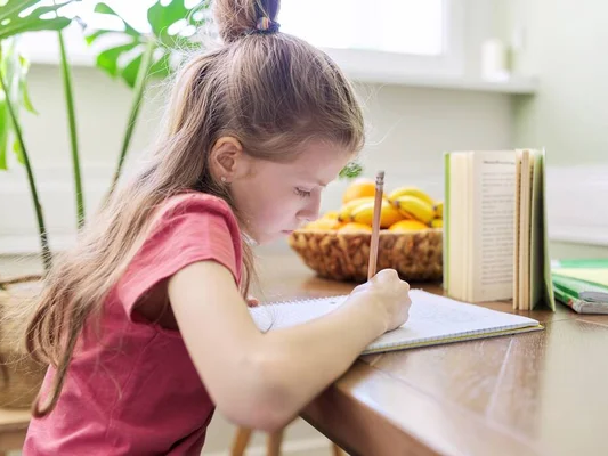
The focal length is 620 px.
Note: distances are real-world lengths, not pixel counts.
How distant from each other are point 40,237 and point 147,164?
651mm

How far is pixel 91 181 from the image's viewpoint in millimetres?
1592

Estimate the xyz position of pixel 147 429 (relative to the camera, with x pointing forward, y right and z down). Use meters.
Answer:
(0.69, -0.17, 0.22)

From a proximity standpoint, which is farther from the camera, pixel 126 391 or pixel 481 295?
pixel 481 295

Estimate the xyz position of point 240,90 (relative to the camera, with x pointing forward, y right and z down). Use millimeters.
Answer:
(743, -76, -164)

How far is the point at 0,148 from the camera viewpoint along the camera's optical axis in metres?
1.32

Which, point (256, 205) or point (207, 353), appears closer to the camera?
point (207, 353)

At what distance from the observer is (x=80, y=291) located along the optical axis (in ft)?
2.29

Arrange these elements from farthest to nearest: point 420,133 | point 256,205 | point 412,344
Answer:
1. point 420,133
2. point 256,205
3. point 412,344

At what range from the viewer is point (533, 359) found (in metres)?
0.61

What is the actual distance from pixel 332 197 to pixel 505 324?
1.08 metres

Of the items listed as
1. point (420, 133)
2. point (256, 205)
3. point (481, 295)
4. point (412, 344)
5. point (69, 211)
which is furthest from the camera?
point (420, 133)

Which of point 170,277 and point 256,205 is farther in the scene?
point 256,205

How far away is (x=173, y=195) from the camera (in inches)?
28.0

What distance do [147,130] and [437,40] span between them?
1.02 meters

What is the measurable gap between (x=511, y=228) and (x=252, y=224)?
43 centimetres

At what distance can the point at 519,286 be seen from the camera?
35.9 inches

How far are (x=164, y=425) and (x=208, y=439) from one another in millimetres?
1086

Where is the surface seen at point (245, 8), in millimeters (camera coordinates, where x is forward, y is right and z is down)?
(805, -75, -283)

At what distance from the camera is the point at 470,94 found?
6.53 feet

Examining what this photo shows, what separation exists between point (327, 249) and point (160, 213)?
57 cm

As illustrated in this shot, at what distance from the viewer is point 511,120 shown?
205 centimetres

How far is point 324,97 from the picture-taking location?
0.77 meters
